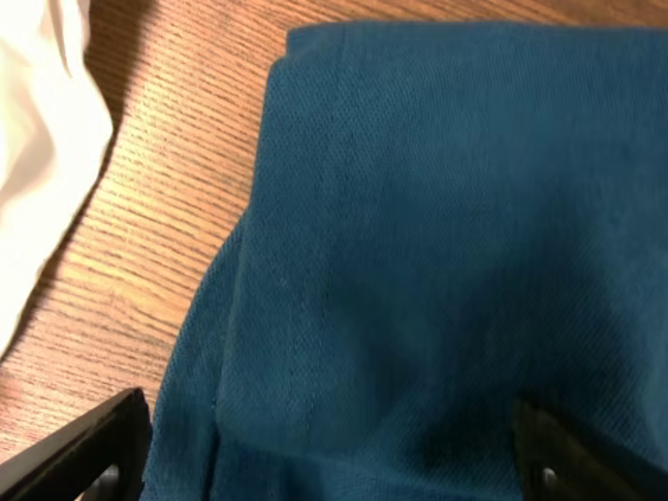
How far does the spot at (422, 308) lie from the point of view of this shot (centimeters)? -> Around 10.7 centimeters.
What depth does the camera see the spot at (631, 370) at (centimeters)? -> 10.3 centimeters or so.
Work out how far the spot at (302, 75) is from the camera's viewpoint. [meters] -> Close to 0.113 meters.
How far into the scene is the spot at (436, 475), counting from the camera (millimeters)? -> I'd say 103 millimeters.
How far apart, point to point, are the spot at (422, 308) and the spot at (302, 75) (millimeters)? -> It's about 65 millimeters.
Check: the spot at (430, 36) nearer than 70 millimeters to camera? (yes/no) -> no
